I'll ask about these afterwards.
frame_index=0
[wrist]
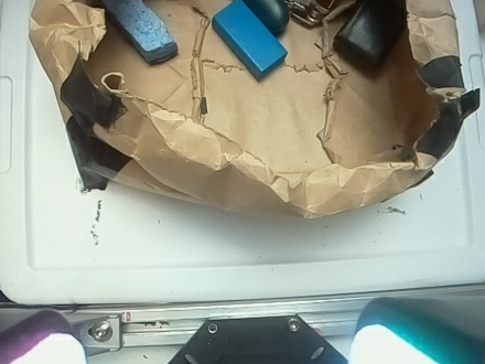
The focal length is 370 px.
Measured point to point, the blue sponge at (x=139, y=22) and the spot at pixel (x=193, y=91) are 7 centimetres apart.
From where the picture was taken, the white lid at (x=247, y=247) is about 29 centimetres away.
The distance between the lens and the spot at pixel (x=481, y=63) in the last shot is 33 centimetres.
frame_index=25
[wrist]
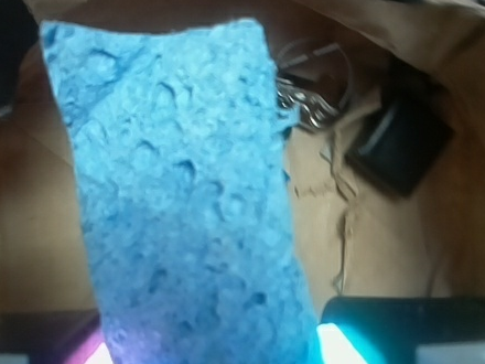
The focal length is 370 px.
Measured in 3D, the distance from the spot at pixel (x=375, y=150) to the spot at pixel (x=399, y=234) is 5 centimetres.
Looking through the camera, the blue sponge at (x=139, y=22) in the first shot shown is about 28 centimetres away.
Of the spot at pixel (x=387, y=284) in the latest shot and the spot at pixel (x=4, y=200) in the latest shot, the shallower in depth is the spot at pixel (x=4, y=200) in the latest shot.
